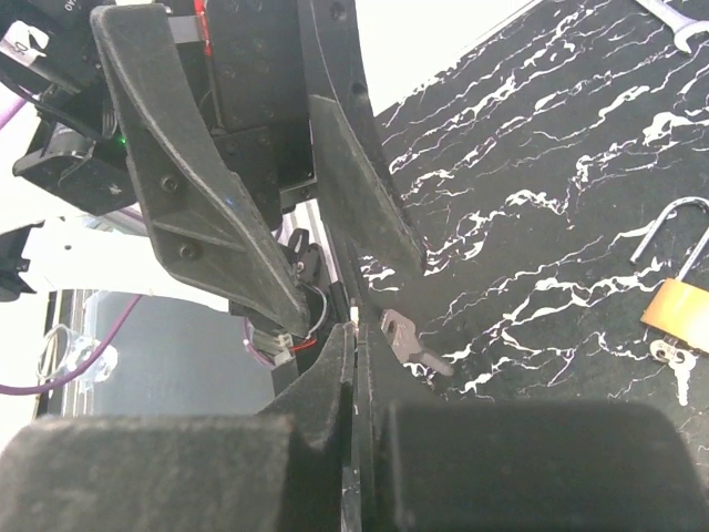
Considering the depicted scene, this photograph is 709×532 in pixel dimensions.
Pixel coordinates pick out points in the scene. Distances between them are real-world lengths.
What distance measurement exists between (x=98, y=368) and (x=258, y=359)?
0.378 m

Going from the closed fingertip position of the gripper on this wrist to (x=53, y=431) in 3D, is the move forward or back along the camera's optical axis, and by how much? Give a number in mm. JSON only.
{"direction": "back", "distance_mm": 115}

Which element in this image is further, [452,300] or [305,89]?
[452,300]

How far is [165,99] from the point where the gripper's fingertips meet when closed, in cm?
9.5

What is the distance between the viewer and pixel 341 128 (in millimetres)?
193

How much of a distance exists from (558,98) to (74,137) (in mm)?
490

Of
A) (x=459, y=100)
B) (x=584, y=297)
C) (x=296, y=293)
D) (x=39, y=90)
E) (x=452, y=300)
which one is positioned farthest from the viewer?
(x=459, y=100)

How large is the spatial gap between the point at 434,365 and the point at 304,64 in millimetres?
366

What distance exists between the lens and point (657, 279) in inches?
16.37

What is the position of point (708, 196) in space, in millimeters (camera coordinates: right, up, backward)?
(317, 62, -419)

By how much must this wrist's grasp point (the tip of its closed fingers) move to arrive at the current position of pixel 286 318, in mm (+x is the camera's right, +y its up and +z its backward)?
(-19, 1, -19)

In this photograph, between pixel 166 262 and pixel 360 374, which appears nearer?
pixel 360 374

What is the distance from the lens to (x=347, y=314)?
1.931ft

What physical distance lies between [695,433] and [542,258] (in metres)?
0.197

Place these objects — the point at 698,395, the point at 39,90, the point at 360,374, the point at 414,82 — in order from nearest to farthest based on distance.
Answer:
the point at 360,374
the point at 39,90
the point at 698,395
the point at 414,82

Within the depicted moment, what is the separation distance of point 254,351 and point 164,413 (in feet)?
0.596

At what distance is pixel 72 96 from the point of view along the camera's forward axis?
0.791 feet

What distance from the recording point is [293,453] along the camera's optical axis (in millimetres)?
38

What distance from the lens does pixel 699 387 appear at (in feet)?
1.213

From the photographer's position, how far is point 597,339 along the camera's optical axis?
0.424 metres

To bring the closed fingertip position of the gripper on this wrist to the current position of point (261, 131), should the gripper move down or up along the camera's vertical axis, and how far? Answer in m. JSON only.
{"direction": "up", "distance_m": 0.076}

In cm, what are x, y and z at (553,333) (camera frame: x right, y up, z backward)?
(18.8, -6.3, -44.7)

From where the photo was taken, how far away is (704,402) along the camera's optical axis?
14.36 inches

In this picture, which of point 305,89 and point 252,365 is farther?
point 252,365

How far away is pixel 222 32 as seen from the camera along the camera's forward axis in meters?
0.182

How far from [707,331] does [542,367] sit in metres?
0.134

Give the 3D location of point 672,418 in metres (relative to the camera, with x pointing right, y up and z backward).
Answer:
(0.254, -0.121, -0.372)
